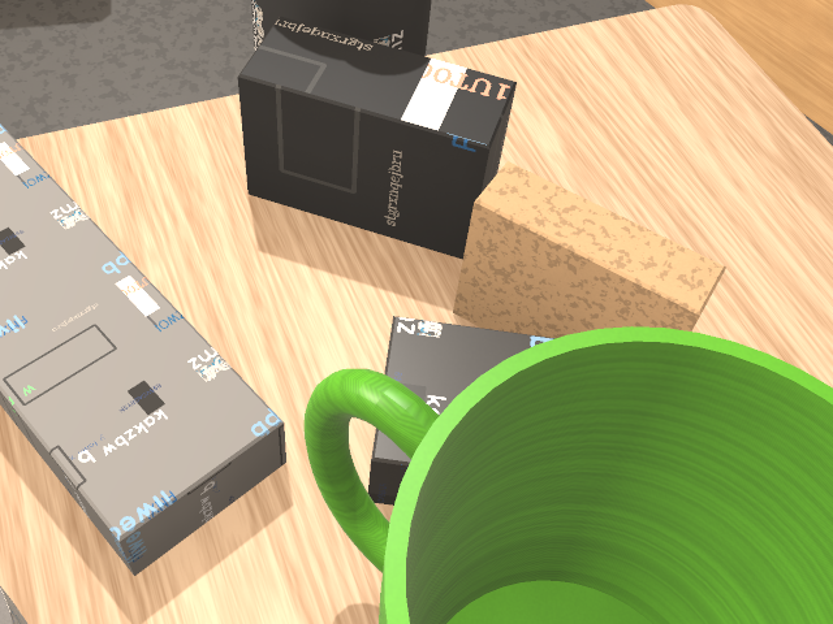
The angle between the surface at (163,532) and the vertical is 0°.
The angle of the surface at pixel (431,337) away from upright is 90°.
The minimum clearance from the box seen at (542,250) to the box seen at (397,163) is 7 mm.
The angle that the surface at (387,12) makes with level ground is 90°.
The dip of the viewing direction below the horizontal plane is 54°.
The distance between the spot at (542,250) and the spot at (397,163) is 60 mm.
